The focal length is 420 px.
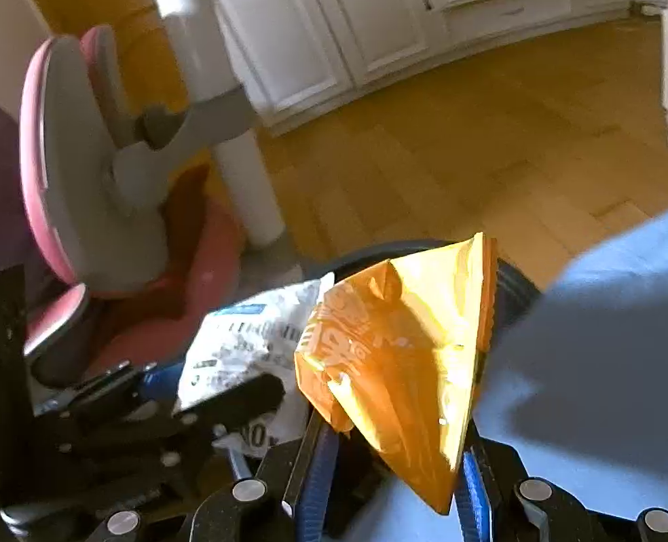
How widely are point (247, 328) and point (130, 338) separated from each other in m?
0.430

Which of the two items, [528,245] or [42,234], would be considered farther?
[528,245]

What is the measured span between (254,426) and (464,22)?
6.520ft

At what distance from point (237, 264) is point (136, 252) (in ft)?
0.604

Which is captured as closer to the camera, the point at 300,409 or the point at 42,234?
the point at 300,409

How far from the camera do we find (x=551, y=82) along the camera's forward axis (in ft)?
4.441

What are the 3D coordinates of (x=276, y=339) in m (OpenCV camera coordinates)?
(-0.031, 0.036, 0.220)

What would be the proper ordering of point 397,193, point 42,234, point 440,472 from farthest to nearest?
point 397,193, point 42,234, point 440,472

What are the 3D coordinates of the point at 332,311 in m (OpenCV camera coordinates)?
(-0.001, 0.012, 0.121)

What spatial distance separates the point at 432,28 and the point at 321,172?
0.901 m

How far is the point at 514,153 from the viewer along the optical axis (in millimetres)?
1130

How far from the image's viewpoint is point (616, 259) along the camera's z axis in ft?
0.553

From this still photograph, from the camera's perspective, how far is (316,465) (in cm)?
8.9

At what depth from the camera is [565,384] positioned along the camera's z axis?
14.2 centimetres

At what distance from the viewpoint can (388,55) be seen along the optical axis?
66.51 inches

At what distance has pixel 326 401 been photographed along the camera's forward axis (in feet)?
0.341

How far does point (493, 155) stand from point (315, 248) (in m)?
0.595

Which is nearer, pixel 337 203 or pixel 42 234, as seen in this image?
pixel 42 234

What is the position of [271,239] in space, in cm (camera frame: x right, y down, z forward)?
(-11.1, -5.7, 74.3)

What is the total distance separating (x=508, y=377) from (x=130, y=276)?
0.530 m

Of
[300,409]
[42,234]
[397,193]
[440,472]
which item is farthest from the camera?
[397,193]

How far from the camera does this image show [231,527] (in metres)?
0.066

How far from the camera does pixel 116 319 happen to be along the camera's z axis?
0.562 m
